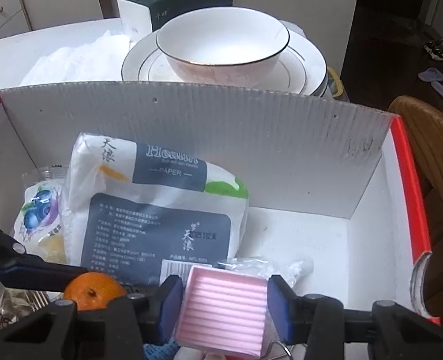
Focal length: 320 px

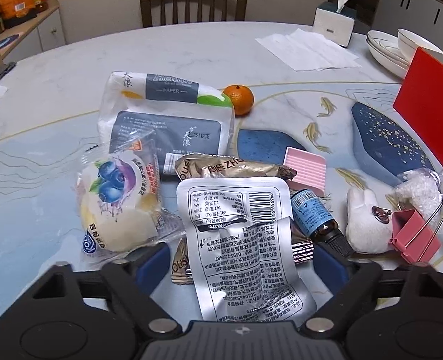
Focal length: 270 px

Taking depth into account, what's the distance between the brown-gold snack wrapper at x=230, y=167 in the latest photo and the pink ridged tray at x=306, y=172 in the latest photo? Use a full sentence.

The real-world distance between the brown-gold snack wrapper at x=230, y=167 in the latest photo and the pink ridged tray at x=306, y=172 in the latest photo is approximately 8.8 centimetres.

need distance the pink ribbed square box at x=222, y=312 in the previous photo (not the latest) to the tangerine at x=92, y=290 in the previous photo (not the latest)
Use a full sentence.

A string stretched from the pink ribbed square box at x=222, y=312 in the previous photo (not the latest) to the tangerine at x=92, y=290 in the previous photo (not the latest) would measure 6.6 centimetres.

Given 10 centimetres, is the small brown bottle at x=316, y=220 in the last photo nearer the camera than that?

No

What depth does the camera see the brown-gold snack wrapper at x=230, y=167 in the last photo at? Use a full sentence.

Looking through the camera, the brown-gold snack wrapper at x=230, y=167 in the last photo is about 18.8 centimetres away.

